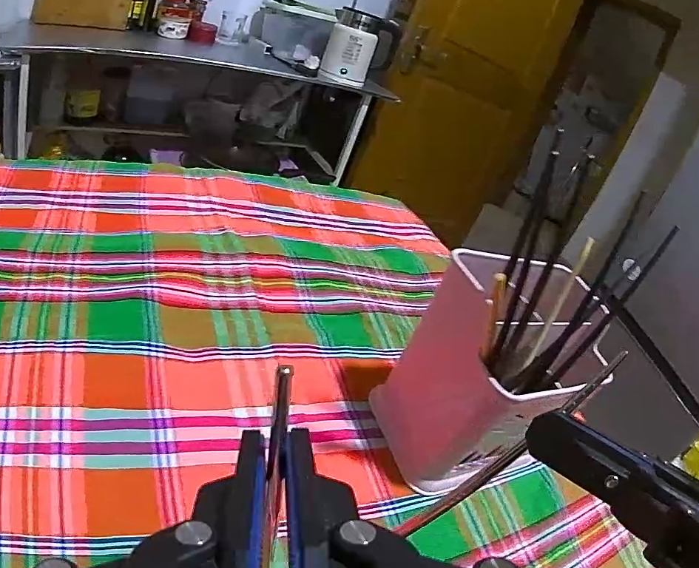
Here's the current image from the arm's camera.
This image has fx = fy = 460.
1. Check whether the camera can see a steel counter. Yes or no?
Yes.
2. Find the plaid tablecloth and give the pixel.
42,335
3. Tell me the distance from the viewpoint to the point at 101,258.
The z-distance from the camera to the point at 101,258 is 13.5 inches.
